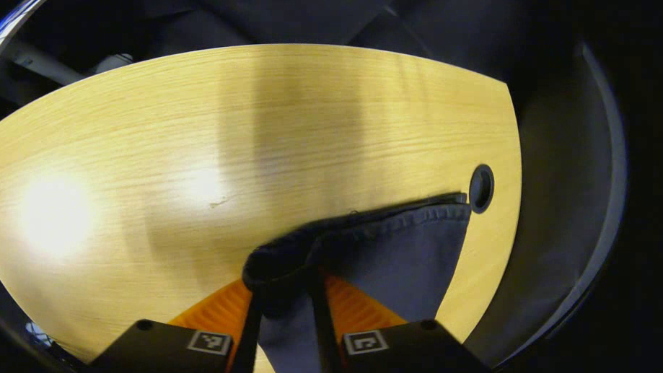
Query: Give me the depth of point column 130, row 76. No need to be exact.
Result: 4 in
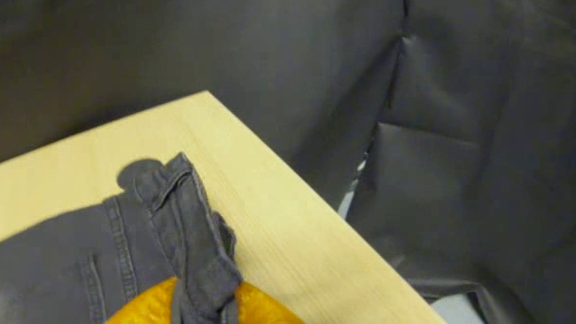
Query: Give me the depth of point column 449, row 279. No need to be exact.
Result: 33 in
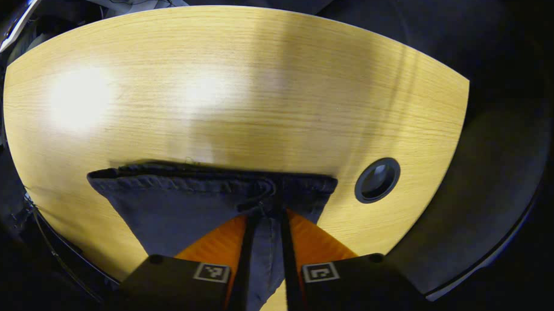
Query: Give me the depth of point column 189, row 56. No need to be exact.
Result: 4 in
